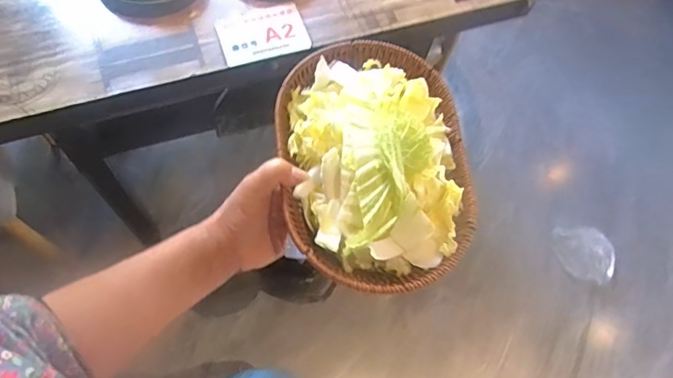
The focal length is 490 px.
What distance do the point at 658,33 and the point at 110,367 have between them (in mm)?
2102

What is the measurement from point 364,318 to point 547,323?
487 mm

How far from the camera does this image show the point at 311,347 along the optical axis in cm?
124.9

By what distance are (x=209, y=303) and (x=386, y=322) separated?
47.3 centimetres

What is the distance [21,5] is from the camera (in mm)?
678

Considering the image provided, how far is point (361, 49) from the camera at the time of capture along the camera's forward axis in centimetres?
47.9

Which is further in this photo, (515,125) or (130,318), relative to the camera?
(515,125)

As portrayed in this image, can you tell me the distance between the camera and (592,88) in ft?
5.702

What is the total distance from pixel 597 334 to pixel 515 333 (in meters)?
0.224

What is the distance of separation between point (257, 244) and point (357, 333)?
3.015 ft

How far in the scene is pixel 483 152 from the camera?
160.8 centimetres

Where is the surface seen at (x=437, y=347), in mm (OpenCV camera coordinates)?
(262, 420, 1284)

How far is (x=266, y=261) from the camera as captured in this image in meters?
0.446

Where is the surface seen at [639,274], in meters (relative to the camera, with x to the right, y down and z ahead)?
(0.840, 0.245, 1.428)

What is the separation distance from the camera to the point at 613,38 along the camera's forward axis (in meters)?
1.838

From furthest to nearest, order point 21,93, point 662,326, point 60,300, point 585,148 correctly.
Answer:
1. point 585,148
2. point 662,326
3. point 21,93
4. point 60,300

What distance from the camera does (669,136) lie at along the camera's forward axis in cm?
160.7

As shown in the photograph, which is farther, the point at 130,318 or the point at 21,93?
the point at 21,93

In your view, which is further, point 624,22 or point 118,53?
point 624,22

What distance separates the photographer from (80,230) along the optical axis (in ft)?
4.318

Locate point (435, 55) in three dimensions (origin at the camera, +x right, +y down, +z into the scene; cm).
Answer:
(22.3, -30.6, 117.1)

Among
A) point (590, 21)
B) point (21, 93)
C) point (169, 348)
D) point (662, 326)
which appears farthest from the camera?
point (590, 21)

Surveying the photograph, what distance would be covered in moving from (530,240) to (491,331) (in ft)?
1.069
